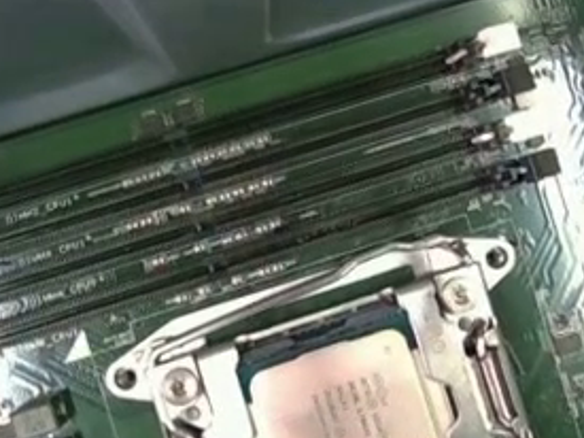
Prompt: Please tell me the depth of the surface at <98, 319> as seen from the camera.
A. 0.205 metres B. 0.427 metres C. 0.888 metres D. 1.849 metres
Response: A

Prompt: Please compute the straight-line distance between the surface at <336, 122> and the surface at <464, 349>.
A. 0.062 metres B. 0.029 metres
Response: A

Prompt: Please verify whether the lens is less than 0.5 metres from the surface at <313, 79>.
A. No B. Yes
Response: B

Prompt: At what distance from the camera does the surface at <115, 239> appear?
A. 0.128 metres B. 0.204 metres
Response: B

Prompt: How far off is the surface at <3, 224> from whoever took this picture?
A. 0.044 metres B. 0.095 metres C. 0.203 metres
Response: C

Prompt: Tell me if the surface at <336, 381> is nearer to the camera than 0.1 metres.
A. Yes B. No
Response: B

Prompt: Distance between the surface at <115, 239> and the surface at <336, 381> please
A. 0.018 metres B. 0.062 metres C. 0.115 metres D. 0.034 metres
Response: B

